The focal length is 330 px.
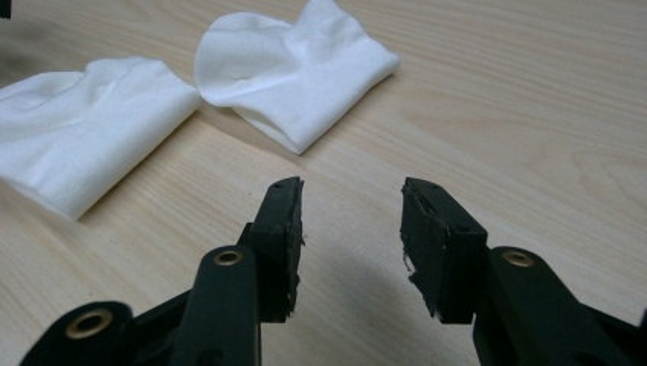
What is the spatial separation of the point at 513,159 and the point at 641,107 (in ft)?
0.262

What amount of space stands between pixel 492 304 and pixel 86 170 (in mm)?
152

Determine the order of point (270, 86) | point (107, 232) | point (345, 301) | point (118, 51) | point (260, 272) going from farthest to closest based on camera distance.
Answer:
point (118, 51) → point (270, 86) → point (107, 232) → point (345, 301) → point (260, 272)

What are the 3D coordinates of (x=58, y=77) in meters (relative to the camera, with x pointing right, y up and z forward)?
(-0.145, 0.059, 0.180)

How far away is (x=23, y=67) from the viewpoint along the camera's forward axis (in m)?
0.213

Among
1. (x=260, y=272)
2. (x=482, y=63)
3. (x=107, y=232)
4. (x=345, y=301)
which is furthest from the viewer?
(x=482, y=63)

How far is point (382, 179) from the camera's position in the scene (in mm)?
149

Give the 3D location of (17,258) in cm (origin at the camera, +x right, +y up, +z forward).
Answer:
(-12.5, -3.1, 13.5)

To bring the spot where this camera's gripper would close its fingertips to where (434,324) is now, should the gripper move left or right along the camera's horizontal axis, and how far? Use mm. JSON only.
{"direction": "right", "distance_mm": 29}

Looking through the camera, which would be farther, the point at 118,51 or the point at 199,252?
the point at 118,51

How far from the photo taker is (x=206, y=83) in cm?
16.8

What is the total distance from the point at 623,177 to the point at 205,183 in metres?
0.185

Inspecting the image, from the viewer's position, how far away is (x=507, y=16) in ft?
0.719

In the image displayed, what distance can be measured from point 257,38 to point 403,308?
14.4 centimetres

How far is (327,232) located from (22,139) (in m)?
0.140

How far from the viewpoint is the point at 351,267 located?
0.126 m

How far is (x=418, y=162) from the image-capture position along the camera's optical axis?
0.502 ft

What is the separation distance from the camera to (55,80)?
7.06 inches

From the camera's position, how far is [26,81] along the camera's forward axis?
0.568 feet

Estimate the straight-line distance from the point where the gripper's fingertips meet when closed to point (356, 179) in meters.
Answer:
0.039

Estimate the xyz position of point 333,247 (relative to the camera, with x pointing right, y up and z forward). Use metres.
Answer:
(0.004, -0.025, 0.131)

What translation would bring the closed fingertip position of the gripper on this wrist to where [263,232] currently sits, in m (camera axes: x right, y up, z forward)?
(-0.022, -0.002, -0.041)

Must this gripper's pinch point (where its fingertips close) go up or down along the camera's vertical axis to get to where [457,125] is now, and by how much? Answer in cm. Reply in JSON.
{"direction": "up", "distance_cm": 3.7}

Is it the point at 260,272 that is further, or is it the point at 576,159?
the point at 576,159

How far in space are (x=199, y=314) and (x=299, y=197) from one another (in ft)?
0.142

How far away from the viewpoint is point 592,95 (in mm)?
173

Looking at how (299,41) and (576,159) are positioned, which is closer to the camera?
(576,159)
